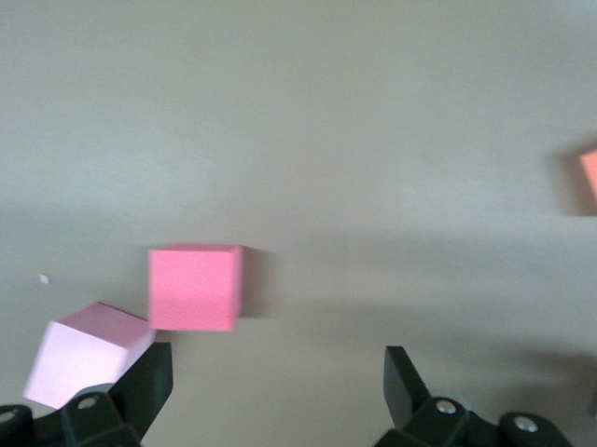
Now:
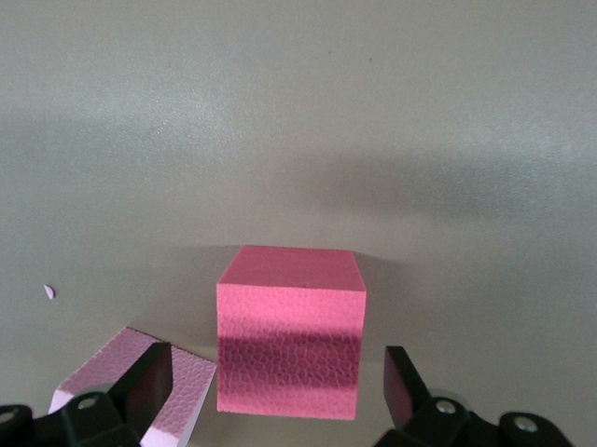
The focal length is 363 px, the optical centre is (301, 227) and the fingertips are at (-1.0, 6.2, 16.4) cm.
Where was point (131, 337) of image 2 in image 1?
[99, 306]
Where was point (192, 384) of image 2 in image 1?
[139, 329]
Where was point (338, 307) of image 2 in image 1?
[218, 262]
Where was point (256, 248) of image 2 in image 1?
[178, 243]
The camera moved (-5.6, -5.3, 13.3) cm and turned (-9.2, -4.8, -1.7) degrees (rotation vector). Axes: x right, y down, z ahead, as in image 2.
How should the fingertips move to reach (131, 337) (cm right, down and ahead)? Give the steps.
In image 1: (99, 306)
Lens distortion: small
Corrected for the turn = (99, 306) rotated by (9.2, 4.8, 1.7) degrees = (139, 239)
Parallax in y = 239 − 337 = -98 px
Pixels from centre = 239 − 227 = 12 px
Depth = (focal length × move down − pixels from centre × move ahead) / parallax = (363 × (-5.3) − 12 × 13.3) / (-98) = (-1923.9 − 159.6) / (-98) = -2083.5 / (-98) = 21.3 cm
Right of the camera = (x − centre x) × depth / focal length = (131 − 301) × 21.3 / 363 = -10.0 cm
Down from the camera = (y − centre y) × depth / focal length = (337 − 227) × 21.3 / 363 = 6.5 cm
From the fingertips = (right, down, depth) − fingertips = (-10.0, 6.5, 21.3) − (-1.0, 6.2, 16.4) = (-9.0, 0.3, 4.9) cm
Between the fingers? no
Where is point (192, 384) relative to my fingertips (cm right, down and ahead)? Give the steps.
In image 1: (139, 329)
Lens distortion: small
Corrected for the turn = (139, 329) rotated by (9.2, 4.8, 1.7) degrees = (177, 262)
Parallax in y = 262 − 384 = -122 px
Pixels from centre = 262 − 227 = 35 px
Depth = (focal length × move down − pixels from centre × move ahead) / parallax = (363 × (-5.3) − 35 × 13.3) / (-122) = (-1923.9 − 465.5) / (-122) = -2389.4 / (-122) = 19.6 cm
Right of the camera = (x − centre x) × depth / focal length = (192 − 301) × 19.6 / 363 = -5.9 cm
Down from the camera = (y − centre y) × depth / focal length = (384 − 227) × 19.6 / 363 = 8.5 cm
From the fingertips = (right, down, depth) − fingertips = (-5.9, 8.5, 19.6) − (-1.0, 6.2, 16.4) = (-4.9, 2.3, 3.2) cm
Between the fingers? no
